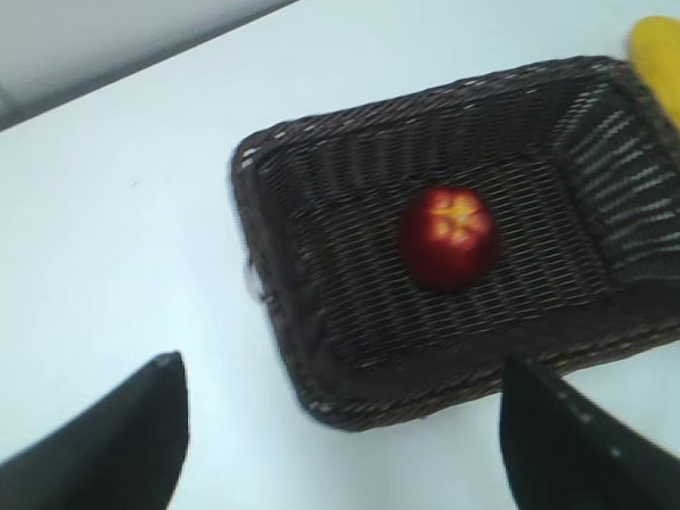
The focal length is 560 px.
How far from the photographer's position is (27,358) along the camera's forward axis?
0.417 meters

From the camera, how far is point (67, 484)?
0.072 metres

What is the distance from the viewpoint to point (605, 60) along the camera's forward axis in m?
0.395

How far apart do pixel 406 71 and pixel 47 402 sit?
401 millimetres

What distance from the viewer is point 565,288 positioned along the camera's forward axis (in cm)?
44.5

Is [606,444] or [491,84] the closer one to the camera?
[606,444]

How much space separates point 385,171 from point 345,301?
0.106 meters

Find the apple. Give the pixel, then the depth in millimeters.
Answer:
[449, 236], 400 millimeters

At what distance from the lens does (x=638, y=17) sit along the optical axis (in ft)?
1.811

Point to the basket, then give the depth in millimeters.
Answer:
(308, 365), 324 millimeters

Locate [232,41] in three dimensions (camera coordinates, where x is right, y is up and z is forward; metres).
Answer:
(-0.095, 0.190, 0.496)

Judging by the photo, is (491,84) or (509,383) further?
(491,84)

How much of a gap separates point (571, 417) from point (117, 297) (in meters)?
0.402

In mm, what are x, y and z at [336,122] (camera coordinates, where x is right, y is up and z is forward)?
(-2, 88, 368)

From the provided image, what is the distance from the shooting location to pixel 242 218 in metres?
0.344

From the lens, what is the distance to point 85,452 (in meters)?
0.080

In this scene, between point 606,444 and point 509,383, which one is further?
point 509,383

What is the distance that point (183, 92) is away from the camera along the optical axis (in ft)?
1.574

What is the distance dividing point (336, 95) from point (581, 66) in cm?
20.0
